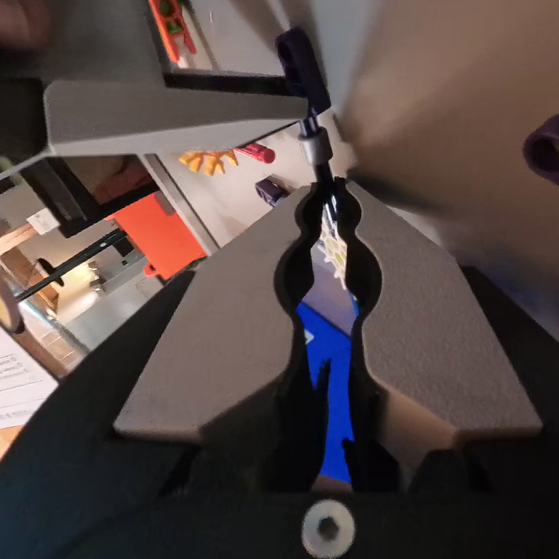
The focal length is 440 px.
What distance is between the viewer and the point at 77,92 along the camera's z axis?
9.3 centimetres

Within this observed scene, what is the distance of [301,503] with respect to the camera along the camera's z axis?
0.055 metres

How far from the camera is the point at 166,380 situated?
0.249 feet

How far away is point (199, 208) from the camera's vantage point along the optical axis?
45.9 centimetres

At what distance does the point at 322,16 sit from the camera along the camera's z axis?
99mm

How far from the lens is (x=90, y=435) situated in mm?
70

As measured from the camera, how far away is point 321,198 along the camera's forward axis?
13.2 cm

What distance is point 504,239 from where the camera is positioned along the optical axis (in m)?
0.097

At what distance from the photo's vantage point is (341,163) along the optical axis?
0.461 feet
